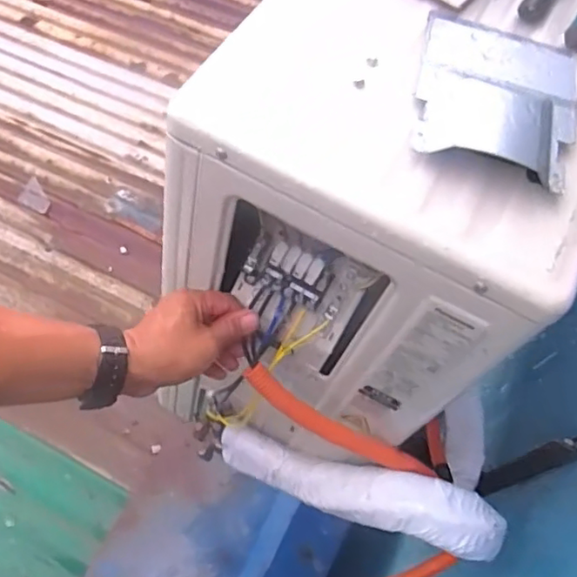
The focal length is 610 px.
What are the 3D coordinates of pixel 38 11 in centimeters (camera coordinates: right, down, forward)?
(-96.4, -106.7, 228.6)

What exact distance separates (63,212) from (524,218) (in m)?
1.634

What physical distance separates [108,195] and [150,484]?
909 millimetres

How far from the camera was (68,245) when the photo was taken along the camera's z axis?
68.10 inches

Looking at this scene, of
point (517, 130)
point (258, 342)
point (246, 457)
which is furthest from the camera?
point (246, 457)

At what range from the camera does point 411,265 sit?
412 mm

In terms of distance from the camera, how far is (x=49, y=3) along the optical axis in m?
2.320

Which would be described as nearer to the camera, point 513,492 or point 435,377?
point 435,377

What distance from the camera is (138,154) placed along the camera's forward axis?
6.442ft

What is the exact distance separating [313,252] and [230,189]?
107 millimetres

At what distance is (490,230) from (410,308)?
0.258 feet

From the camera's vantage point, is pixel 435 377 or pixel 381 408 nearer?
pixel 435 377

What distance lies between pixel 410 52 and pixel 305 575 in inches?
39.52

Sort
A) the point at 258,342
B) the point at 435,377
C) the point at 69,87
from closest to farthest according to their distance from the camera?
the point at 435,377, the point at 258,342, the point at 69,87

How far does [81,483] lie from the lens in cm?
136.9

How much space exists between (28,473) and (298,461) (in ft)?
3.013

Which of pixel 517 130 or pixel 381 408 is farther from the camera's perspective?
pixel 381 408

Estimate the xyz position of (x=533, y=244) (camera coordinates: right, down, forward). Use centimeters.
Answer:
(15.5, -2.8, 40.1)

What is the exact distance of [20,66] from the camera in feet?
7.044

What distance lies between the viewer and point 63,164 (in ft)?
6.128

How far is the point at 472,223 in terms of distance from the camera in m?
0.402

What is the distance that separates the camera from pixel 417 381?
1.690ft

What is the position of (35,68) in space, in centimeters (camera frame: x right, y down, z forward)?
(-92.2, -80.1, 215.2)
